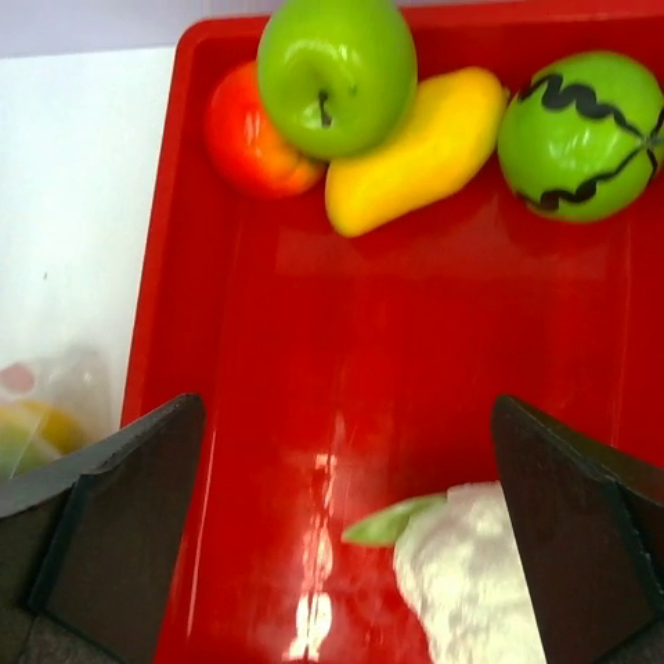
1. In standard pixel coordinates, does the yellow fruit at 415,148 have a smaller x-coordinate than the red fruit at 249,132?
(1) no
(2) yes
1
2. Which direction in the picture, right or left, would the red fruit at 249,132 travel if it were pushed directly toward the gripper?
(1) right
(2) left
1
